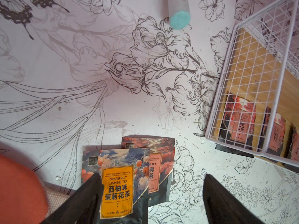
Judging by eye, the orange bag at (x=117, y=186) is 14.6 centimetres from the camera.
The picture puts the orange glove at (x=9, y=184) at a depth of 12.0 centimetres.
The range from the camera to the desk at (x=57, y=87) is 13.8 centimetres.
From where the picture was taken, the surface at (x=142, y=60) is about 16.7 centimetres away.
Straight-line distance, the orange bag at (x=117, y=186) to the orange glove at (x=9, y=184): 9.7 centimetres.
